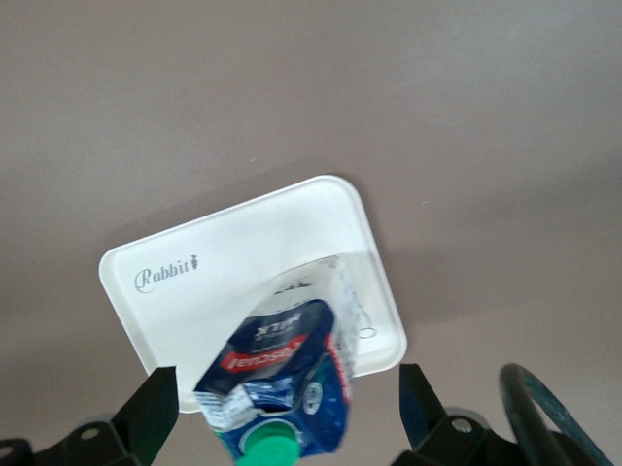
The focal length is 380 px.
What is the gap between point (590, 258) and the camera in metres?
0.355

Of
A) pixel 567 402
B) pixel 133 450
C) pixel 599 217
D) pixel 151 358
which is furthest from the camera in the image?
pixel 151 358

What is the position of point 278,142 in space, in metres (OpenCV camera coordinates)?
(-0.034, -0.091, 0.371)

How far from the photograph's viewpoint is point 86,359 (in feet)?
1.567

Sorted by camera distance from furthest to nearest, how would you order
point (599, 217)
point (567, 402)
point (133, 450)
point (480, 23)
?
point (567, 402) > point (599, 217) > point (480, 23) > point (133, 450)

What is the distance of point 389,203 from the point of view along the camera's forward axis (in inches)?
14.58

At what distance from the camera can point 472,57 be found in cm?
32.6

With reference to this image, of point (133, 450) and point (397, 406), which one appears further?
point (397, 406)

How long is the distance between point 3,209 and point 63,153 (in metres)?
0.113

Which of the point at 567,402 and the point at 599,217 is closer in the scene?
the point at 599,217

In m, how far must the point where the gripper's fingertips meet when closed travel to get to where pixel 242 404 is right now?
0.059

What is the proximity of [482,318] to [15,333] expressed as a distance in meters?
0.572

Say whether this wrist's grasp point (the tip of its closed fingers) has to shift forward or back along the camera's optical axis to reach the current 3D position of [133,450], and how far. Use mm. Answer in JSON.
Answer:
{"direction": "back", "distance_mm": 50}

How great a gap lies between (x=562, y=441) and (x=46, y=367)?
23.13 inches

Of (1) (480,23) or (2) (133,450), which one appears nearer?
(2) (133,450)

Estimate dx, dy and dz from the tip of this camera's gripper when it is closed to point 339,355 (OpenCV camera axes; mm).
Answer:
(29, 26, 101)

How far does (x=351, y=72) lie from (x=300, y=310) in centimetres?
21.9

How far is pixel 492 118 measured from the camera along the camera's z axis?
1.104ft

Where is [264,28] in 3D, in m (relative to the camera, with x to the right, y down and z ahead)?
(-0.045, -0.191, 0.345)

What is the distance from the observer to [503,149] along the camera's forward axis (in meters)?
0.342

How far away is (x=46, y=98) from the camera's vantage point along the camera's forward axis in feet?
1.296

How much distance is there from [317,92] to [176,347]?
32.7 centimetres

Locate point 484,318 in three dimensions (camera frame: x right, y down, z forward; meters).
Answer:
(0.177, 0.087, 0.387)

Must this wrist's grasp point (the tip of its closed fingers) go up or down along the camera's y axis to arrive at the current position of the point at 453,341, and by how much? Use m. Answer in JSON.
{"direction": "down", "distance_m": 0.054}

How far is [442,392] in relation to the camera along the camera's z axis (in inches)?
16.37

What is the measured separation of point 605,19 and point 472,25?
103 mm

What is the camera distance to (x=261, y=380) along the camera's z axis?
0.204m
